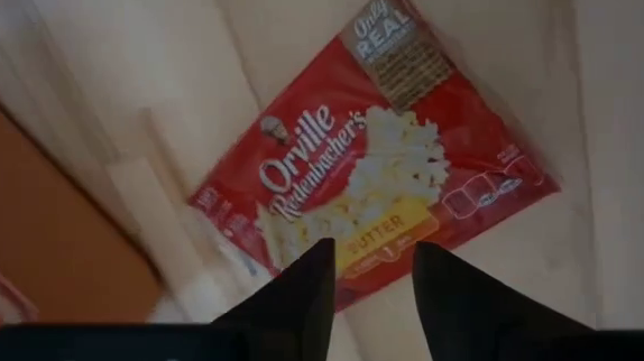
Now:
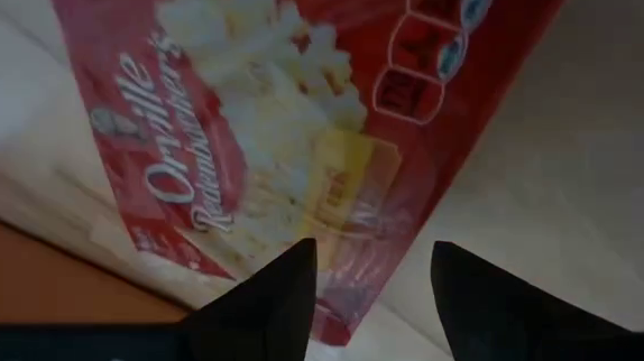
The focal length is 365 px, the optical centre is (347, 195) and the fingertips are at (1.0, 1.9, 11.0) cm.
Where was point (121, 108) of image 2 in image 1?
[289, 124]
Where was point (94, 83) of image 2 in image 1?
[287, 106]
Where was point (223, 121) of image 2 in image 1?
[352, 165]
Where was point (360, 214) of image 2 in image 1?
[391, 247]
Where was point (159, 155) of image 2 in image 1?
[284, 157]
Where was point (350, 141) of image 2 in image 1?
[419, 209]
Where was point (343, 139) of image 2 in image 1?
[416, 206]
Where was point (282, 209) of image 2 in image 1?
[343, 223]
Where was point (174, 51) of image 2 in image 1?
[361, 125]
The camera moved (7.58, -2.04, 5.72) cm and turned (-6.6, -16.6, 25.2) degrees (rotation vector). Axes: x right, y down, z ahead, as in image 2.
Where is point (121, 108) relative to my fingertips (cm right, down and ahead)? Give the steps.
Same point in image 1: (289, 124)
Lens distortion: small
With the camera's turn undone = (289, 124) rotated by (6.6, 16.6, -25.2) degrees = (358, 91)
Parallax in x = 358 − 121 = 237 px
Pixels from centre = 358 − 347 = 11 px
Depth = (focal length × move right − pixels from centre × move ahead) / parallax = (365 × 7.58 − 11 × 5.72) / 237 = (2766.7 − 62.92) / 237 = 2703.78 / 237 = 11.4 cm
Right of the camera = (x − centre x) × depth / focal length = (121 − 347) × 11.4 / 365 = -7.1 cm
Down from the camera = (y − centre y) × depth / focal length = (108 − 195) × 11.4 / 365 = -2.7 cm
Offset = (right, down, depth) − fingertips = (-7.1, -2.7, 11.4) − (1.0, 1.9, 11.0) = (-8.1, -4.6, 0.4) cm
If I closed now, would that point be between the fingertips? no
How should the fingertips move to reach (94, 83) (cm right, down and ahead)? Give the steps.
Same point in image 1: (287, 106)
Lens distortion: small
With the camera's turn undone = (287, 106) rotated by (6.6, 16.6, -25.2) degrees = (348, 75)
Parallax in x = 348 − 94 = 254 px
Pixels from centre = 348 − 347 = 1 px
Depth = (focal length × move right − pixels from centre × move ahead) / parallax = (365 × 7.58 − 1 × 5.72) / 254 = (2766.7 − 5.72) / 254 = 2760.98 / 254 = 10.9 cm
Right of the camera ≈ -7.7 cm
Down from the camera ≈ -3.4 cm
Offset = (right, down, depth) − fingertips = (-7.7, -3.4, 10.9) − (1.0, 1.9, 11.0) = (-8.7, -5.3, -0.1) cm
If I closed now, would that point be between the fingertips? no
